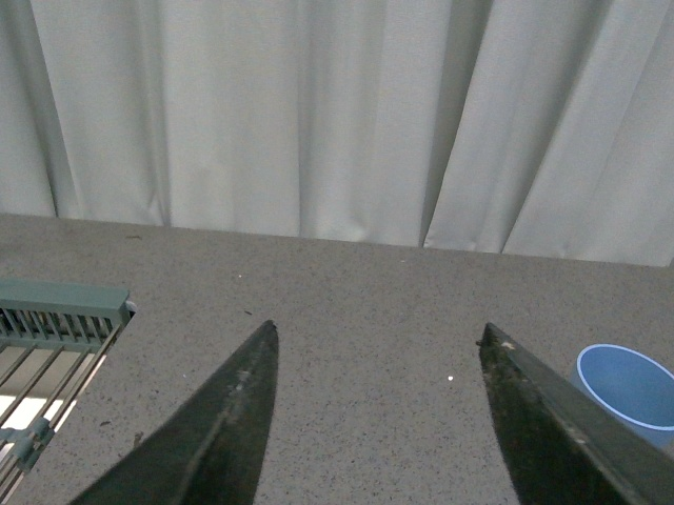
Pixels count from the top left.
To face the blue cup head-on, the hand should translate 24.6 centimetres to the right and 20.5 centimetres down.
